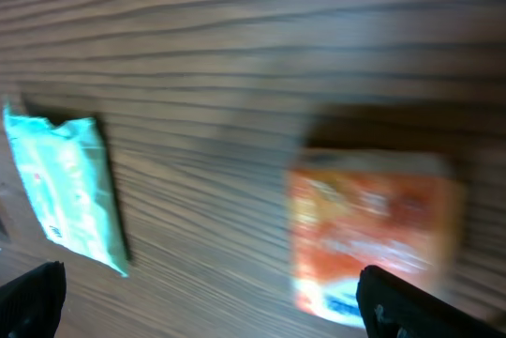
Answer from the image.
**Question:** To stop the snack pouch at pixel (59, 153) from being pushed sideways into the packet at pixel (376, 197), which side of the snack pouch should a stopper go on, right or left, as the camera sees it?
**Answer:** right

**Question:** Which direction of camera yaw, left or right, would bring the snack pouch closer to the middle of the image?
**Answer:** left

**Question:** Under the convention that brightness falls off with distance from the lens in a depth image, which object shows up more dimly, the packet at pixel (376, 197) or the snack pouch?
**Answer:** the snack pouch

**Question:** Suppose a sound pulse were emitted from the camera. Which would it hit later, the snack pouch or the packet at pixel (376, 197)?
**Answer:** the snack pouch

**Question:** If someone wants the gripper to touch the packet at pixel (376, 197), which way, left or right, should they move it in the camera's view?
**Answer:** right

